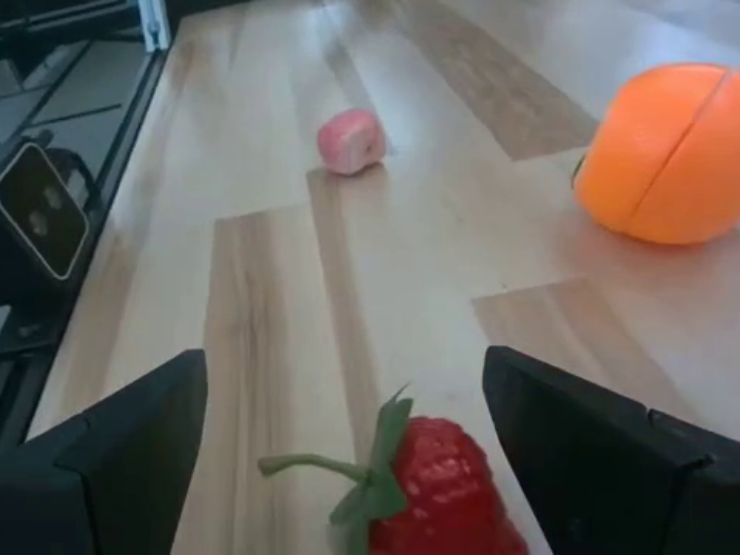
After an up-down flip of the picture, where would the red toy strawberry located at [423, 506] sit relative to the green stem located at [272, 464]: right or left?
Right
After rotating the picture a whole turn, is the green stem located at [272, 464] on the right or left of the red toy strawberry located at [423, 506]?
Left
